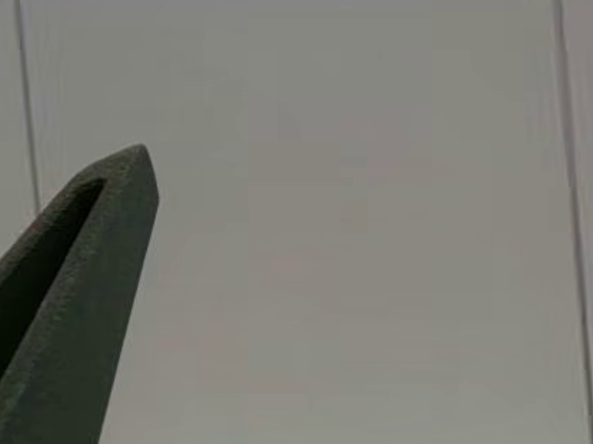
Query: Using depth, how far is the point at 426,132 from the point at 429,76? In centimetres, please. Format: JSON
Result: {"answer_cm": 4.0}
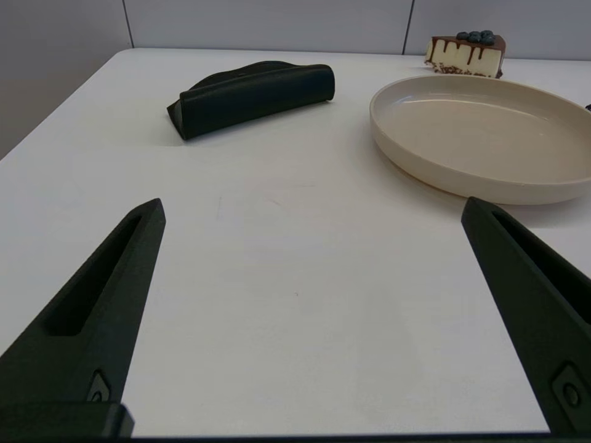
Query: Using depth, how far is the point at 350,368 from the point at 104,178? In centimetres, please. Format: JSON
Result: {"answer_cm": 25.7}
